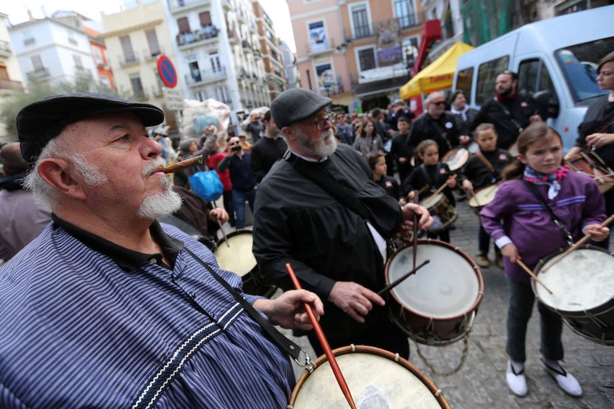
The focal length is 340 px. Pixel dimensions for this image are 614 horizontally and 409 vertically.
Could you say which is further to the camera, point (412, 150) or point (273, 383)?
point (412, 150)

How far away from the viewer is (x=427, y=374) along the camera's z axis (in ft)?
9.02

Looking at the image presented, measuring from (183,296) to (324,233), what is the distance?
97 cm

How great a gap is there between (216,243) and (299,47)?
112 feet

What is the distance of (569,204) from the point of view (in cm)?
225

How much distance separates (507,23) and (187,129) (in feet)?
31.4

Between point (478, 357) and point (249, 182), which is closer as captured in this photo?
point (478, 357)

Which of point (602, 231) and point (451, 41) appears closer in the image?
point (602, 231)

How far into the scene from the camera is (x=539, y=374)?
8.27ft

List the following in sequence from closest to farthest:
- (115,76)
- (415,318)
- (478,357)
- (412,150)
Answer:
(415,318) → (478,357) → (412,150) → (115,76)

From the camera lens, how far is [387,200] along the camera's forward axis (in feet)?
7.13

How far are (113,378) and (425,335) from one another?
1.59 meters

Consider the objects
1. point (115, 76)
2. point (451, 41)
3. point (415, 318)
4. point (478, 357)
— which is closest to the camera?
point (415, 318)

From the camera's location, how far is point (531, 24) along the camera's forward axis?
5.29 meters

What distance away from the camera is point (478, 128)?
14.5 ft

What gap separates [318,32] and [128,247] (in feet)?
118

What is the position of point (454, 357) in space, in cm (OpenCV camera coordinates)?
(122, 126, 283)

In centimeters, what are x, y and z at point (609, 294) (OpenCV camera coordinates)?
(161, 48, 182)

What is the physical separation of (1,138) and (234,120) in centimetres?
1821

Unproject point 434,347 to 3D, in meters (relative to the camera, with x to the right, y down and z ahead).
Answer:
(1.11, 1.25, 2.99)

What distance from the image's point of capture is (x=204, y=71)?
36.2 meters

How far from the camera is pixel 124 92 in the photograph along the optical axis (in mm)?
34562

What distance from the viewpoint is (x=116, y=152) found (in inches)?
43.4
